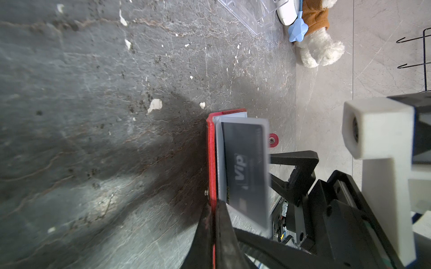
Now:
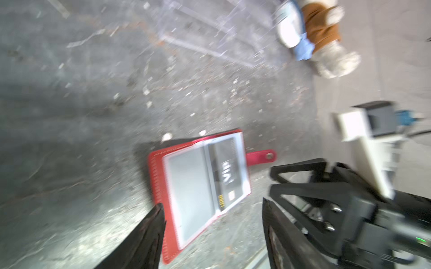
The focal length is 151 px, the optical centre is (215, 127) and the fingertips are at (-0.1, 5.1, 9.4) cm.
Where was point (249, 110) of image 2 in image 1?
[249, 86]
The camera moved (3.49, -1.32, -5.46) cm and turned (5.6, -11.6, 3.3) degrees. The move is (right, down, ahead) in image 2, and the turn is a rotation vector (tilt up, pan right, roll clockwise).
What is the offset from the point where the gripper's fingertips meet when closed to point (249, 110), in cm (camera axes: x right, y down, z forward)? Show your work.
Same point in image 1: (249, 86)
Lens distortion: small
With the camera's turn undone = (249, 86) rotated by (-5.6, 11.6, -3.3) degrees = (280, 96)
Shift in x = 280 - 249 = 31 px
Pixels from centre = 280 - 215 = 65 px
Depth = (focal length · move right - pixels from centre · move ahead) / shift = (151 · 3.49 - 65 · (-5.46)) / 31 = (526.99 - (-354.9)) / 31 = 881.89 / 31 = 28.4 cm
Right of the camera ≈ 6.5 cm
Down from the camera ≈ -3.0 cm
Offset = (right, down, depth) - fingertips = (6.5, -3.0, 28.4) - (-0.1, 5.1, 9.4) = (6.6, -8.1, 19.0) cm
Between the fingers? no
